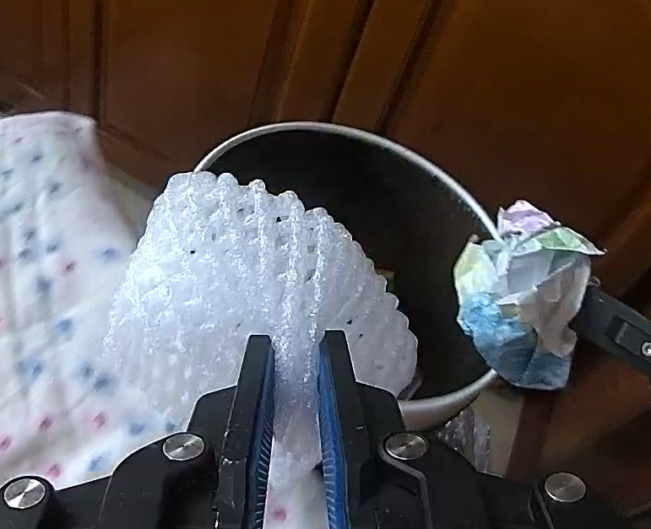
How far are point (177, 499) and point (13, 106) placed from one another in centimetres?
108.3

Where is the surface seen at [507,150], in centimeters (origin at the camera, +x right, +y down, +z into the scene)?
(20.8, -12.6, 55.9)

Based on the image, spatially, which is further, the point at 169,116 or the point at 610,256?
the point at 169,116

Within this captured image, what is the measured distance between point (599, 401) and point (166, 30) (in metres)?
0.803

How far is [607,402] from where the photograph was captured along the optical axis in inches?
25.35

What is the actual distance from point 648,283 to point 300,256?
27.51 inches

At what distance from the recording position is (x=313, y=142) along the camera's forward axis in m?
0.334

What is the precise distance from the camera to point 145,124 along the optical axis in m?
0.765

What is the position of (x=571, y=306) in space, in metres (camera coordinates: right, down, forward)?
(0.094, 0.018, 0.184)

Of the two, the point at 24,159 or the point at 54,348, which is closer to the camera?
the point at 54,348

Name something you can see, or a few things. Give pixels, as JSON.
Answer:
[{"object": "white foam fruit net", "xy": [261, 291]}]

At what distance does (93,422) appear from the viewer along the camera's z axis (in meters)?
0.202

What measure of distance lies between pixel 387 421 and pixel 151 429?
0.151 metres

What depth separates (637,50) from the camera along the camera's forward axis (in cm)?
41.9

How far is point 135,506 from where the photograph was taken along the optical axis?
2.46 inches

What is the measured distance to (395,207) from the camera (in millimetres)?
367

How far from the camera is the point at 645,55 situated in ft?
1.373

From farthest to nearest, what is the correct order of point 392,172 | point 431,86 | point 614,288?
1. point 614,288
2. point 431,86
3. point 392,172
